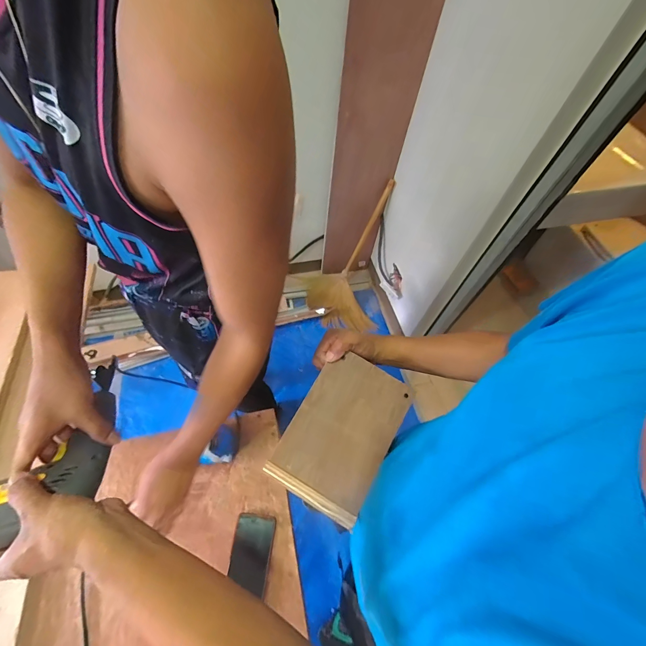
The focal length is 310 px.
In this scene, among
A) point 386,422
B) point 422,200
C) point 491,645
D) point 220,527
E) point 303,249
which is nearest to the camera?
point 491,645

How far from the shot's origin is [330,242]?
5.674 feet

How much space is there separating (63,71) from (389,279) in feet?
4.825

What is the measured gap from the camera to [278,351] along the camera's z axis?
1.543m

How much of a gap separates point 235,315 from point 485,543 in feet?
1.034

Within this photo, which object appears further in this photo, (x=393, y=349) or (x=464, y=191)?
(x=464, y=191)

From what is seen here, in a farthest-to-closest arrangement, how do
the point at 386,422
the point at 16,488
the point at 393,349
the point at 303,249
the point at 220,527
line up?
the point at 303,249 → the point at 220,527 → the point at 393,349 → the point at 386,422 → the point at 16,488

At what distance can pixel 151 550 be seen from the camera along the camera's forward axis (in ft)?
1.015

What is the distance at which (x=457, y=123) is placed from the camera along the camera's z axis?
848mm

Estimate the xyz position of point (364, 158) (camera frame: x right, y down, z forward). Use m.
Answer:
(0.182, -0.720, 1.331)

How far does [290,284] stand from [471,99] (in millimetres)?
1265

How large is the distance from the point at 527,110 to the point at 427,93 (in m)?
0.275

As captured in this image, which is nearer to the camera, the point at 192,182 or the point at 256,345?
the point at 192,182

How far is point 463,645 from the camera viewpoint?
18.6 cm

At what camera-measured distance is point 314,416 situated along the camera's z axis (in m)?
0.449

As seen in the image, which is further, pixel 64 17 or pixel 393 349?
pixel 393 349

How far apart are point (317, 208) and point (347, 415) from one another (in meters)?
1.274

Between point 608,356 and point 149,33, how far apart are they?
338 millimetres

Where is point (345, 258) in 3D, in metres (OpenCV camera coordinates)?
(0.134, -0.387, 1.823)

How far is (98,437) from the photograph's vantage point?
15.10 inches

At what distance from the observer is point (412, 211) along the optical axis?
4.659 feet

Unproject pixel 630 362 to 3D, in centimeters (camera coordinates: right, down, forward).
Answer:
(18.4, 2.4, 18.3)

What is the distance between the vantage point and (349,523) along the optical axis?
42.2cm
